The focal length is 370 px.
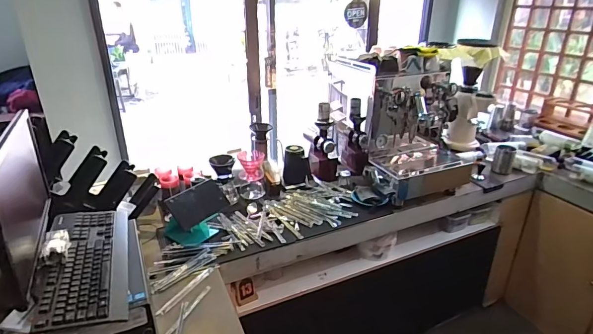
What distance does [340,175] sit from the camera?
182.4cm

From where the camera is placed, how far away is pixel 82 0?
2013 mm

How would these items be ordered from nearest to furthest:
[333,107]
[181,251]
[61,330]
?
[61,330]
[181,251]
[333,107]

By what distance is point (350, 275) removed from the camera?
1699 mm

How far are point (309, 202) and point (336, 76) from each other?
1232mm

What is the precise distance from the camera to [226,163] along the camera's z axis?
1540 mm

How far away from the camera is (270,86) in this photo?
2.727 meters

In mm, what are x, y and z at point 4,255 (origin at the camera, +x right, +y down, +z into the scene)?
(-512, 154, 653)

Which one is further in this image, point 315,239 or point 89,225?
point 315,239

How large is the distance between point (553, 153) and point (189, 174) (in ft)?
6.844

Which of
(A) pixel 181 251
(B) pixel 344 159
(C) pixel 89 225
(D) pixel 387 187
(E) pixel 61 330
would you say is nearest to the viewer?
(E) pixel 61 330

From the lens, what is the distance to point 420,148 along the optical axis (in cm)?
194.3

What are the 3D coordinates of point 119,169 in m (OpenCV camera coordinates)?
(-0.658, 0.008, 1.391)

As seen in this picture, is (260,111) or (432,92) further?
(260,111)

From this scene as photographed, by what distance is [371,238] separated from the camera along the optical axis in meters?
1.657

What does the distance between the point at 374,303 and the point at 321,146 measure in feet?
3.105

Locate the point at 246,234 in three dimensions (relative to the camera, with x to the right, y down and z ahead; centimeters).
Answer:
(-18.7, 25.0, 138.4)

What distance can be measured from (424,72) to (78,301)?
1.591 metres

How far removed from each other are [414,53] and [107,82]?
67.84 inches

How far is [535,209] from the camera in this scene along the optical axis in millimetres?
2103

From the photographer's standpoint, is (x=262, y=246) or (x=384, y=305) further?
(x=384, y=305)

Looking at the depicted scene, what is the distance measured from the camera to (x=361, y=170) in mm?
1851

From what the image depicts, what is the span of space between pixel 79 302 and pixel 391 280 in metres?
1.632
